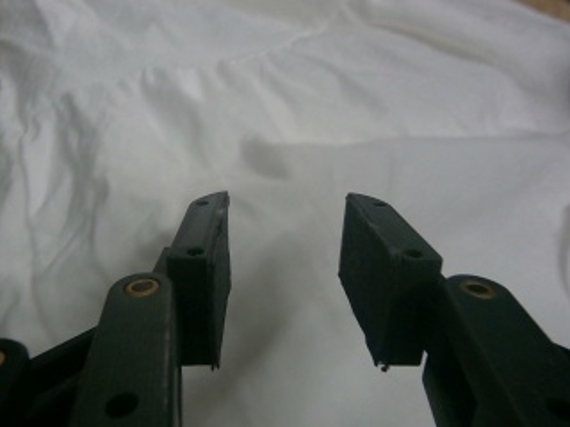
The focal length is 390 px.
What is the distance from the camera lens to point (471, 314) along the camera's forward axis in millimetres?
68

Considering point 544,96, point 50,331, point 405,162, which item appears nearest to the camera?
point 50,331

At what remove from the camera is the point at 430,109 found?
274mm

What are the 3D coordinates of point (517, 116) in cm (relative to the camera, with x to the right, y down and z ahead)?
(16.7, -7.0, 29.4)

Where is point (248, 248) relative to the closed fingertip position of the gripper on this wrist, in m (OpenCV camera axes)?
(-0.018, 0.010, 0.077)

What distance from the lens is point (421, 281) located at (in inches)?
3.13

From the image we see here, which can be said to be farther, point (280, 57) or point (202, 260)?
point (280, 57)

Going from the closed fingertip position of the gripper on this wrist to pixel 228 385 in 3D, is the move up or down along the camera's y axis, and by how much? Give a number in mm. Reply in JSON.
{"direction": "down", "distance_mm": 63}

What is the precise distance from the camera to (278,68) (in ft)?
0.835

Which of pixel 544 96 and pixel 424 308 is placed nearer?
pixel 424 308

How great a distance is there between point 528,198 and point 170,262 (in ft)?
0.803

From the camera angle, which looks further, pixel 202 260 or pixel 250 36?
pixel 250 36

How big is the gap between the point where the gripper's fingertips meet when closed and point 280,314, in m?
0.074

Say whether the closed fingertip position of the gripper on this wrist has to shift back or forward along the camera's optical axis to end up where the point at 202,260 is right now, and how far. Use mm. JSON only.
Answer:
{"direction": "back", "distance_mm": 37}

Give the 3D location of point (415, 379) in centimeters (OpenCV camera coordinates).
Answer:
(5.7, 7.3, 17.4)

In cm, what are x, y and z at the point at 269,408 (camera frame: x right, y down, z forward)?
(-0.6, 7.9, 15.5)

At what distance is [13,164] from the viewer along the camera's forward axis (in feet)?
0.615

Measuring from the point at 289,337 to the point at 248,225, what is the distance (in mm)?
59

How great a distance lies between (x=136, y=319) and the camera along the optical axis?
0.204 ft

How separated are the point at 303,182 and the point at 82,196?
116mm

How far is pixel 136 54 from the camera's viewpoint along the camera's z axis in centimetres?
23.1

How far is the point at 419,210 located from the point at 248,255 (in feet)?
0.346

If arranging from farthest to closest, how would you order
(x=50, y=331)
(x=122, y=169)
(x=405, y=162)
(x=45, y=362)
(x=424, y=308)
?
(x=405, y=162), (x=122, y=169), (x=50, y=331), (x=424, y=308), (x=45, y=362)

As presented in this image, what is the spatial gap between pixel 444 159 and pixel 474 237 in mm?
54

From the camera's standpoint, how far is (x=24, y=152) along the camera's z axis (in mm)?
189

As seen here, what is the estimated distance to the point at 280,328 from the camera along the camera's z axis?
173mm
